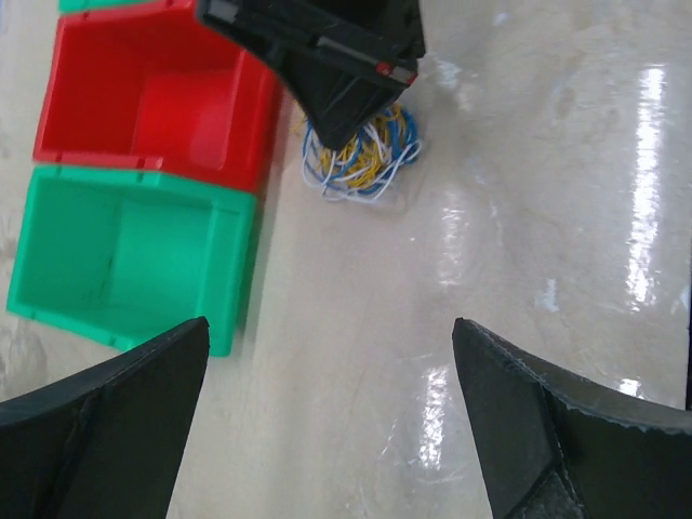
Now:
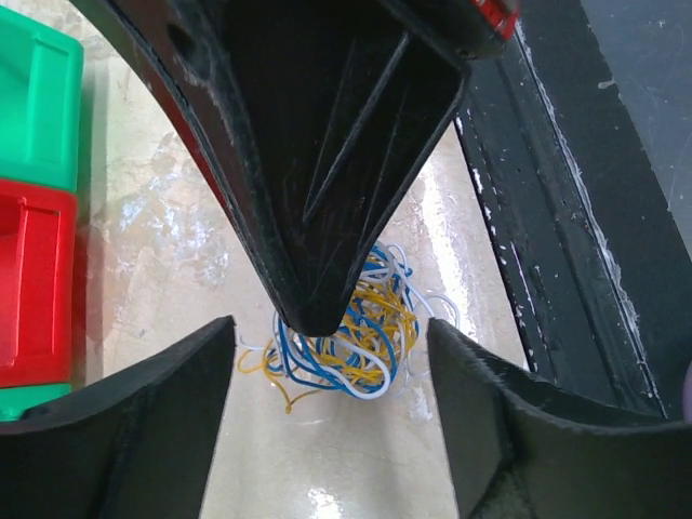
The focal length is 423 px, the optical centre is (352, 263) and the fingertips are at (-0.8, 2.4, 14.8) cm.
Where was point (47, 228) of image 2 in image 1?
[256, 64]
